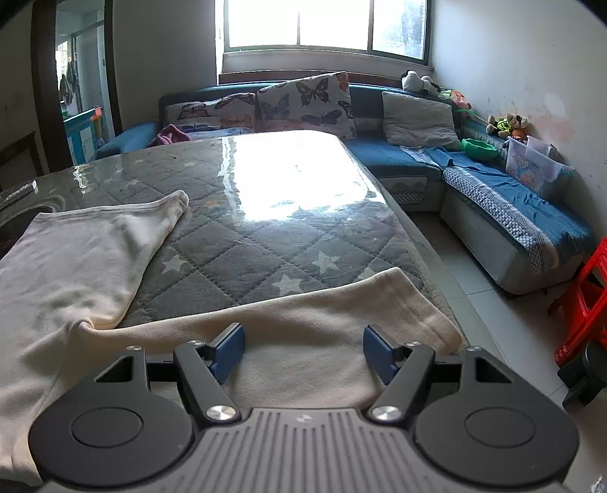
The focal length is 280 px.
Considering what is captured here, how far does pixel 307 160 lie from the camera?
0.422m

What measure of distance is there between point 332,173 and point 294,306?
0.844 ft

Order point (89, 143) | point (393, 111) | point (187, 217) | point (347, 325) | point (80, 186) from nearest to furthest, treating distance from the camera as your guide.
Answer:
point (347, 325) < point (187, 217) < point (80, 186) < point (393, 111) < point (89, 143)

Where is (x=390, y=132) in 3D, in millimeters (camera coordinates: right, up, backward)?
(599, 904, -1747)

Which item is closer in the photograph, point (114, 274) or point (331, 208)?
point (114, 274)

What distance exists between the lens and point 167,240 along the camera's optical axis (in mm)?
252

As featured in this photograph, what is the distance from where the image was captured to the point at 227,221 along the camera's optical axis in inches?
10.94

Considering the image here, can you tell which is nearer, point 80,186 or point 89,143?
point 80,186

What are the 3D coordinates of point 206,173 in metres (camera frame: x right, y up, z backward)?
(-0.143, 0.132, -0.384)

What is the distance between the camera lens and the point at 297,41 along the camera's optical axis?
2.050 m

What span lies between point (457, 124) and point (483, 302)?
1.514m

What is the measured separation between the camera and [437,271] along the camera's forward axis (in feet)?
0.740

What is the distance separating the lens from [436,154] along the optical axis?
1539 mm

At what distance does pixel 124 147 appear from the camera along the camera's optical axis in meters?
1.115

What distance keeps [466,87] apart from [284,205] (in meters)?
2.574

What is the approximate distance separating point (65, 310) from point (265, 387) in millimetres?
179

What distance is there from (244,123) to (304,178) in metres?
1.525

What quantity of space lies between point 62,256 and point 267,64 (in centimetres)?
252.5

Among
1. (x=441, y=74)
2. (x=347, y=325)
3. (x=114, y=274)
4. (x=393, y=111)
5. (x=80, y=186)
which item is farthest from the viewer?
(x=441, y=74)

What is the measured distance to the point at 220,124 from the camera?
5.150ft

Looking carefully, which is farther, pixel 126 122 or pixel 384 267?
pixel 126 122

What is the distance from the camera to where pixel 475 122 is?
1.709 metres

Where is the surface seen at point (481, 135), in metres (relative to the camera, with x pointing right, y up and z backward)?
(1.311, 0.948, -1.630)
